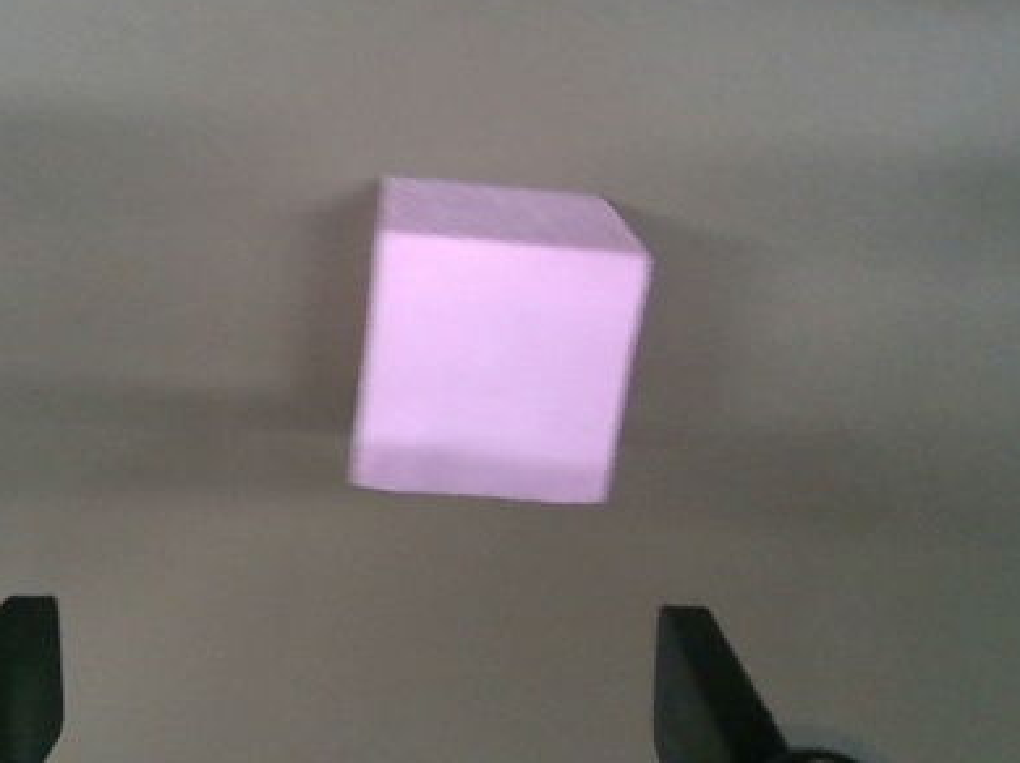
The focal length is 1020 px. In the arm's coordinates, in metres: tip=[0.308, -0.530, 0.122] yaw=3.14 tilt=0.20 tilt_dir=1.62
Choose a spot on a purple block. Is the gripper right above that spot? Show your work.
Purple block: at (506, 288)
Going straight down, the gripper lands at: (375, 454)
Error right in the image ≈ 0.030 m
Error up in the image ≈ 0.039 m
Image right, in the arm's axes = (cos(yaw), sin(yaw)) = (cos(3.14), sin(3.14)) = (-1.000, 0.002)
Image up, in the arm's axes = (-sin(yaw), cos(yaw)) = (-0.002, -1.000)
Move = error right × image right + error up × image up = 0.030 × (-1.000, 0.002) + 0.039 × (-0.002, -1.000) = (-0.030, -0.039) m
Goal = tip + move = (0.308, -0.530) + (-0.030, -0.039) = (0.278, -0.569) m
Distance to move = √((-0.030)² + (-0.039)²) = 0.049 m
Lined up (within 0.02 m)? 0.049 ≥ 0.02, so no
